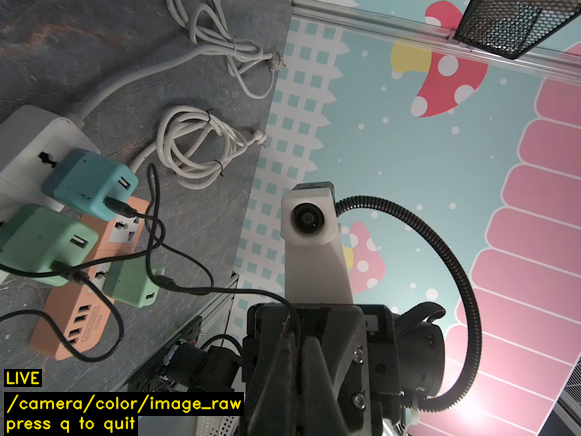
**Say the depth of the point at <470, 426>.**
About 71.7cm

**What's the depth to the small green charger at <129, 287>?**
About 27.4cm

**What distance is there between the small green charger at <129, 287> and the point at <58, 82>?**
About 18.2cm

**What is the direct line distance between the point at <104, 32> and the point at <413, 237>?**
About 70.8cm

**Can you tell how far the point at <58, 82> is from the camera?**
About 20.9cm

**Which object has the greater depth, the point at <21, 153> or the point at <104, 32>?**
The point at <104, 32>

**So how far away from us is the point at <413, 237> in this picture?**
About 68.9cm

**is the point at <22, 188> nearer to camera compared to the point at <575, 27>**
Yes

